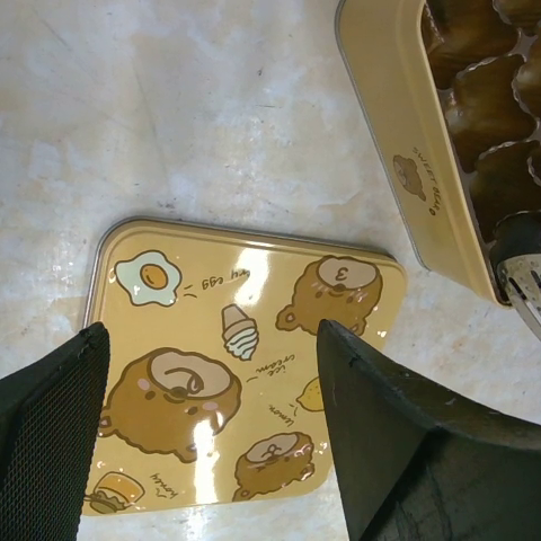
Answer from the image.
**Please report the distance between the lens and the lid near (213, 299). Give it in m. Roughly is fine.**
0.26

